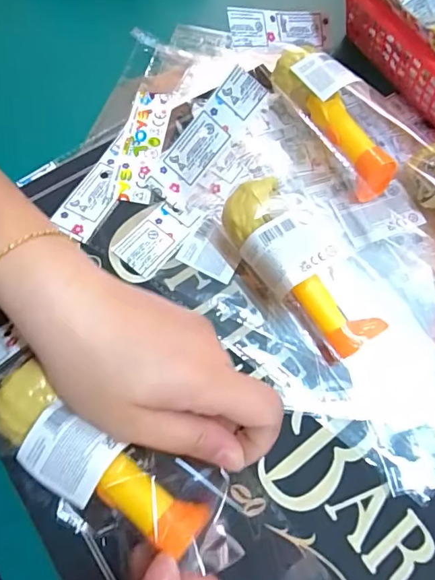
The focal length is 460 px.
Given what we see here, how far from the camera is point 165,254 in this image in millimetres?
305

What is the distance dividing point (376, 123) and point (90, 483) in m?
0.311

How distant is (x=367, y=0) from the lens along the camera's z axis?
0.308 m

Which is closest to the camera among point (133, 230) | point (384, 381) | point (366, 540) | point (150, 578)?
point (150, 578)

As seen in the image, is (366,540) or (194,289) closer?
(366,540)

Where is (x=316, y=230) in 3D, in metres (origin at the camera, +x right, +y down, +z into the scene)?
(0.059, -0.035, 0.266)

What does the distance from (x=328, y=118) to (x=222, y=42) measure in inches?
5.62

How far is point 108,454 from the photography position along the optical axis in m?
0.218

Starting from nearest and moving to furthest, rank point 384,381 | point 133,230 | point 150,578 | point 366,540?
point 150,578 < point 366,540 < point 384,381 < point 133,230

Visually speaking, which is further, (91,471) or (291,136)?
(291,136)

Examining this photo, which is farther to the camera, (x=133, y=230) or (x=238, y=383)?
(x=133, y=230)

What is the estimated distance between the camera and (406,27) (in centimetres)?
29.9

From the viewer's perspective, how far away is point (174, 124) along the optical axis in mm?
343

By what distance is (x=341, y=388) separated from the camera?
0.914 feet

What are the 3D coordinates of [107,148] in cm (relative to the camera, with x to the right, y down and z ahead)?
(-8.1, -10.4, 33.5)

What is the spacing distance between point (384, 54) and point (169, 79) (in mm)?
173

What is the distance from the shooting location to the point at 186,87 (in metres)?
0.355

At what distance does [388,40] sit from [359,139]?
9.6 cm

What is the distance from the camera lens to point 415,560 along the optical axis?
24.9 centimetres

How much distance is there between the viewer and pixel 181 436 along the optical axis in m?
0.222

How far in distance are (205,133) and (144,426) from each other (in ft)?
0.618

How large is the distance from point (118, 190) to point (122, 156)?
30 mm

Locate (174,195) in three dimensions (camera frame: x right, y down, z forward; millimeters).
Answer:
(-30, -66, 316)
